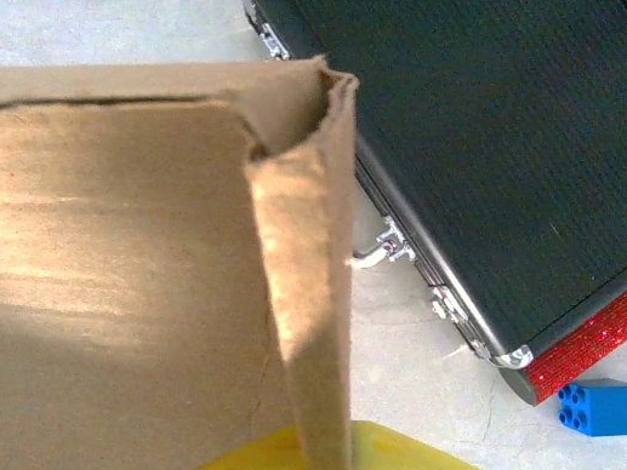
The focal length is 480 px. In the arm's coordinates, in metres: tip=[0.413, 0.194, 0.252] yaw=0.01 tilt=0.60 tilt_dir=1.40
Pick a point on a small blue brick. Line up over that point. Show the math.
Small blue brick: pixel (599, 407)
Going straight down, the gripper lands at: (298, 370)
Offset right in the picture ≈ 0.198 m
Offset up in the picture ≈ -0.031 m
Picture right, in the arm's axes = (cos(yaw), sin(yaw)) = (cos(0.01), sin(0.01)) = (1.000, 0.010)
Picture up, in the arm's axes = (-sin(yaw), cos(yaw)) = (-0.010, 1.000)
Move = offset right × picture right + offset up × picture up = 0.198 × (1.000, 0.010) + (-0.031) × (-0.010, 1.000) = (0.198, -0.029) m
Goal = tip + move = (0.413, 0.194) + (0.198, -0.029) = (0.611, 0.165) m
Length of the move = √(0.198² + (-0.029)²) = 0.200 m
Lined up before the move (within 0.02 m)? 0.200 ≥ 0.02, so no
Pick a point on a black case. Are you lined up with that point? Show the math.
Black case: pixel (541, 143)
Going straight down, the gripper lands at: (298, 370)
Offset right in the picture ≈ 0.144 m
Offset up in the picture ≈ 0.131 m
Picture right, in the arm's axes = (cos(yaw), sin(yaw)) = (cos(0.01), sin(0.01)) = (1.000, 0.010)
Picture up, in the arm's axes = (-sin(yaw), cos(yaw)) = (-0.010, 1.000)
Move = offset right × picture right + offset up × picture up = 0.144 × (1.000, 0.010) + 0.131 × (-0.010, 1.000) = (0.143, 0.132) m
Goal = tip + move = (0.413, 0.194) + (0.143, 0.132) = (0.556, 0.326) m
Length of the move = √(0.143² + 0.132²) = 0.195 m
Lined up (within 0.02 m)? 0.195 ≥ 0.02, so no
